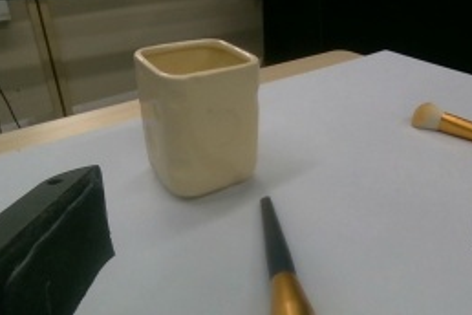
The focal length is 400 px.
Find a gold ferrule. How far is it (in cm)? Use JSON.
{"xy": [291, 306], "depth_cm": 21.2}
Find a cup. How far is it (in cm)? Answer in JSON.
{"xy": [196, 76], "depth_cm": 27.5}
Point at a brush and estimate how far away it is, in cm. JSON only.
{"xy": [429, 119], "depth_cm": 43.9}
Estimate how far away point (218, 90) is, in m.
0.289
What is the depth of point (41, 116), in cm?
142.5
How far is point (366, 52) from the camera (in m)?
1.411
